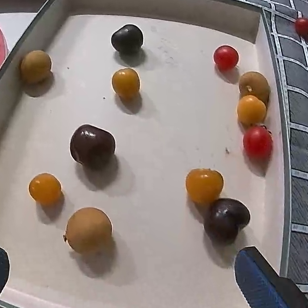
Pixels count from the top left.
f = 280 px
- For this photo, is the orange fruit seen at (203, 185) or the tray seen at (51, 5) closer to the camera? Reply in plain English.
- The orange fruit is the nearer one.
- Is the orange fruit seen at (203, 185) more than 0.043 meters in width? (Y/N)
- N.
